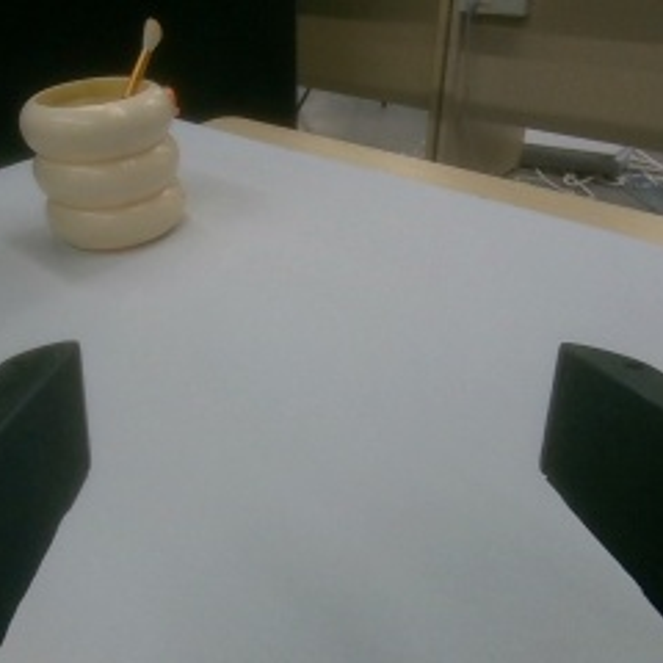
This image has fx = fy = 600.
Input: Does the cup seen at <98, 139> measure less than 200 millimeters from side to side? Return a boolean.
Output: True
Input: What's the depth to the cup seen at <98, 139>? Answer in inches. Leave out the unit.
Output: 14.8
